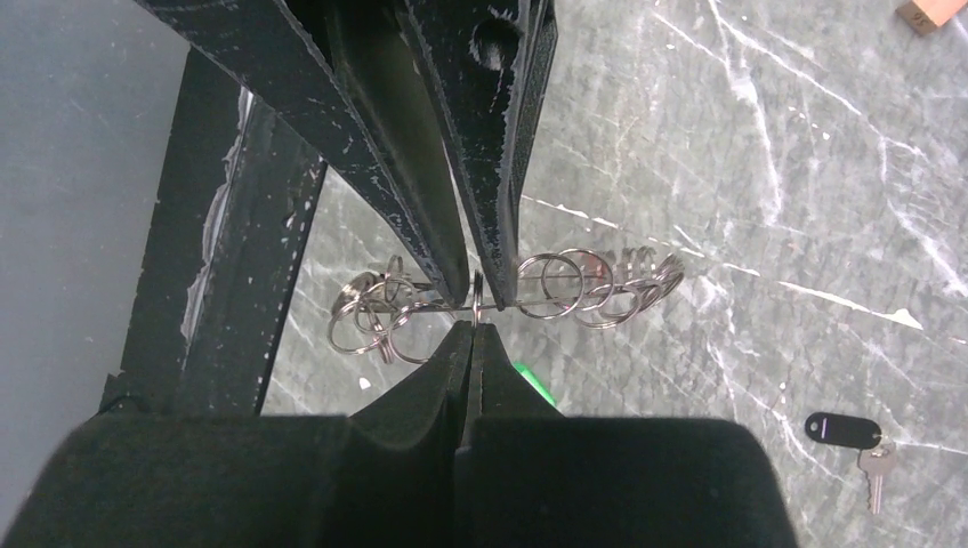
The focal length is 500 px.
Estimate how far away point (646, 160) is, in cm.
34.1
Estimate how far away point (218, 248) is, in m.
0.372
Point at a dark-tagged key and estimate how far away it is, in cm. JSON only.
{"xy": [831, 428], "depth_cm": 34.8}
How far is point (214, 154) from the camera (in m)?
0.363
